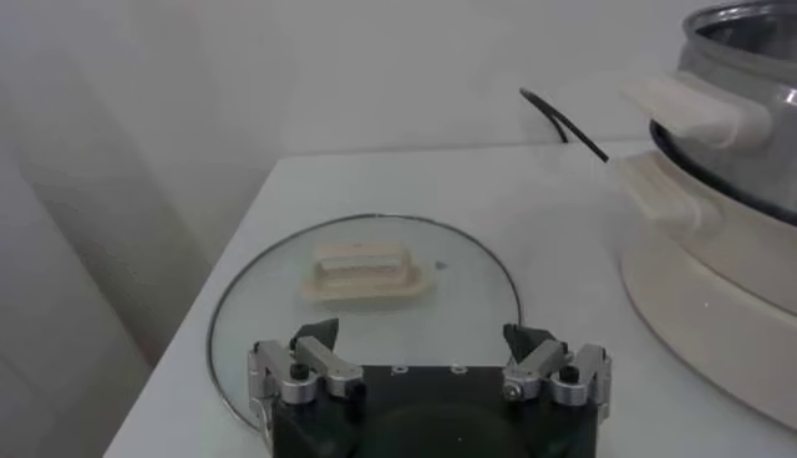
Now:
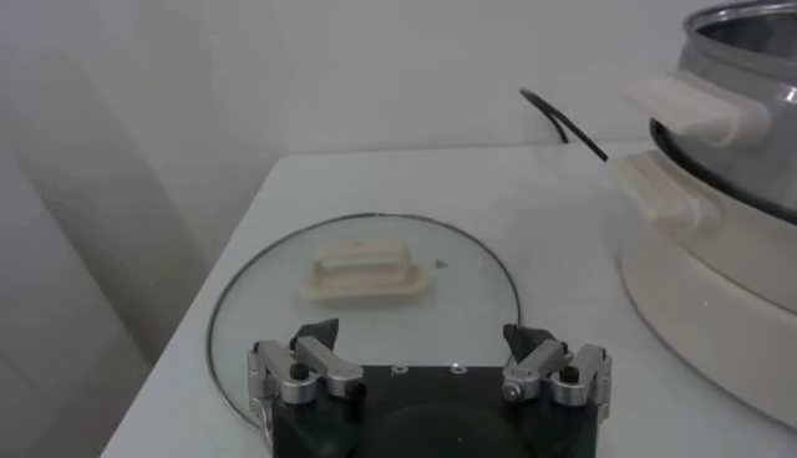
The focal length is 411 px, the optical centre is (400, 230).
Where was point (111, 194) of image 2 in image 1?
[111, 196]
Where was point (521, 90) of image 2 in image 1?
[520, 90]
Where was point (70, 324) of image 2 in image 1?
[70, 325]
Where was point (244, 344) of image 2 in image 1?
[244, 344]
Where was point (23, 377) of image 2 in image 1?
[23, 379]
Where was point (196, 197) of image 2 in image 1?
[196, 198]
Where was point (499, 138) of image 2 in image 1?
[500, 139]
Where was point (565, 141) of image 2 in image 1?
[566, 141]
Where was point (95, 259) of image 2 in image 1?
[95, 260]
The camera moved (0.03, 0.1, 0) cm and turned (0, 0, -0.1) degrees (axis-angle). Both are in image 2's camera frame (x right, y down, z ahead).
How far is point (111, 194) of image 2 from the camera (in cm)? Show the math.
Same point in image 1: (111, 196)
Lens distortion: small
With the camera's turn undone = (111, 196) rotated by (0, 0, 0.1) degrees = (111, 195)
Parallax in y = 195 - 194 = 1 px, too small to triangulate
Estimated depth ≈ 68.9 cm
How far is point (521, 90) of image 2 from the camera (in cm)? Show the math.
Same point in image 1: (520, 90)
Lens distortion: small
With the camera's turn undone = (520, 90) rotated by (0, 0, 0.1) degrees = (520, 90)
Parallax in x = 520 - 521 = -1 px, too small to triangulate
Estimated depth ≈ 59.4 cm
